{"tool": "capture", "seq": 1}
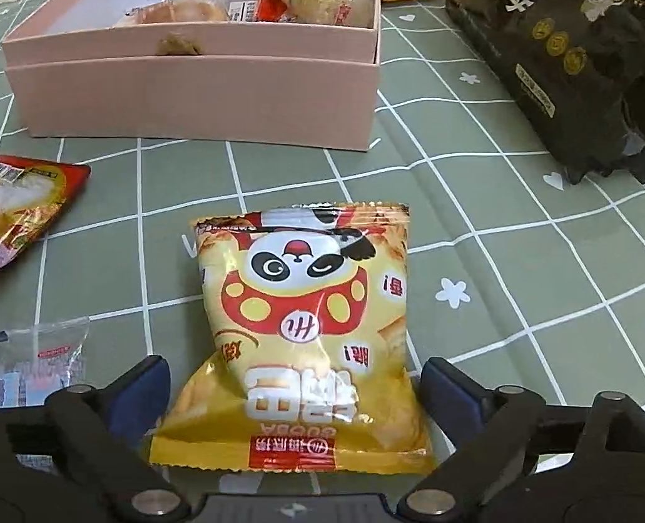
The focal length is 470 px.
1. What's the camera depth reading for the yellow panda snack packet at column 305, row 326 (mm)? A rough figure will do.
About 134 millimetres.
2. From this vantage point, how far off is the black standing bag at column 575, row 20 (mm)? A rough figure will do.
About 193 millimetres.
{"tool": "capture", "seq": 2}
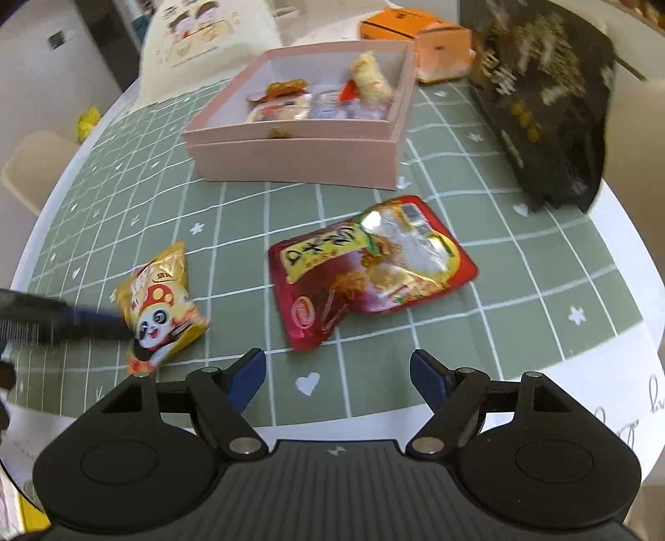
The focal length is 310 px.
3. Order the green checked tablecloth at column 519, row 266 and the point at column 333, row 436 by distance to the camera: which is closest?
The point at column 333, row 436.
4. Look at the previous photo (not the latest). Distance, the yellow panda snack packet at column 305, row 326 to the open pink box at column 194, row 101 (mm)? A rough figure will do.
About 130 millimetres.
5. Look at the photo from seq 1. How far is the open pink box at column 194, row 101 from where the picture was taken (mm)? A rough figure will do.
About 204 millimetres.
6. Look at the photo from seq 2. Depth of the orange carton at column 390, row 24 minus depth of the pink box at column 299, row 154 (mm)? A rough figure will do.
About 61 millimetres.
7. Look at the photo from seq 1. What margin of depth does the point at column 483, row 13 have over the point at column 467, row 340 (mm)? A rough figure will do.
About 113 millimetres.
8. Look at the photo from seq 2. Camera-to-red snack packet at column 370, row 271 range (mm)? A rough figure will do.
About 178 millimetres.
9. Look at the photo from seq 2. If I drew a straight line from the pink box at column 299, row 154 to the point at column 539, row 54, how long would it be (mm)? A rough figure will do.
About 209 millimetres.
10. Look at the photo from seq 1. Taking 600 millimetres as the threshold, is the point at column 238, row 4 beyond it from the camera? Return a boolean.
False
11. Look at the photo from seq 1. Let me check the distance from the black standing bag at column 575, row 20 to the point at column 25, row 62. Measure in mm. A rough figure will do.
About 285 millimetres.
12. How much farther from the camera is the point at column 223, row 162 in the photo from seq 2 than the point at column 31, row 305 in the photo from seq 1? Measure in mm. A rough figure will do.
90 millimetres.
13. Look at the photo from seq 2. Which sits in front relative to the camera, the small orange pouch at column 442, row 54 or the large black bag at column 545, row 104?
The large black bag.
